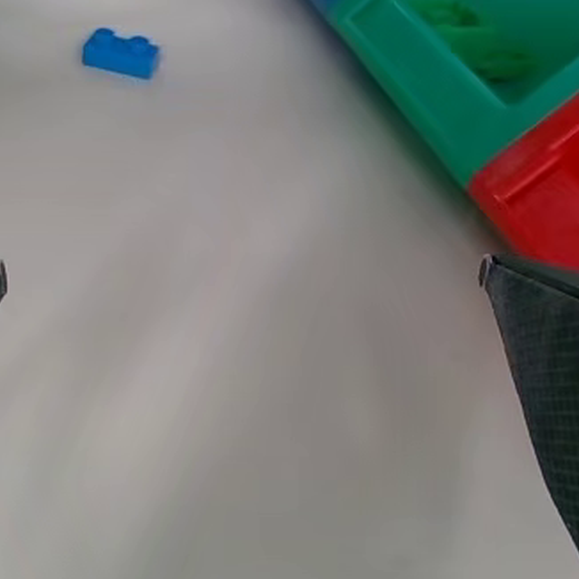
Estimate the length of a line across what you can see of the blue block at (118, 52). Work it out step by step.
Real span ≈ 3.2 cm
Edge pixels: (86, 44), (159, 62)
Span in pixels = √((159 - 86)² + (62 - 44)²) = 75 px
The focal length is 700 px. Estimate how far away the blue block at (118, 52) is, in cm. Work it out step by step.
Distance from the camera = focal length × real span / span in pixels = 700 × 3.2 / 75 = 29.9 cm
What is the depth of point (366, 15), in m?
0.296
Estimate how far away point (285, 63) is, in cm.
32.6
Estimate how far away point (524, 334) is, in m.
0.092
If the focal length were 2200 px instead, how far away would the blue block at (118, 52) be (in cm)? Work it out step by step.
Distance from the camera = focal length × real span / span in pixels = 2200 × 3.2 / 75 = 93.9 cm
